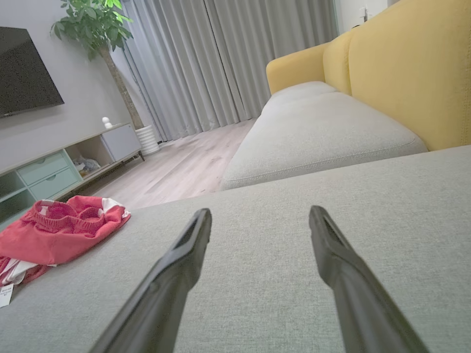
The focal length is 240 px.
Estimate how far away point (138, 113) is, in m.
3.346
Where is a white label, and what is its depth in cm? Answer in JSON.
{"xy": [7, 289], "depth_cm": 36.9}
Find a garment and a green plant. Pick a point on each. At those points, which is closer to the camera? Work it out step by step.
Garment: pixel (61, 228), depth ≈ 41.1 cm
Green plant: pixel (91, 23), depth ≈ 261.2 cm
Comparison: 41.1 < 261.2
Answer: garment
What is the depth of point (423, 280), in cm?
20.3
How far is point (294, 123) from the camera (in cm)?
90.5
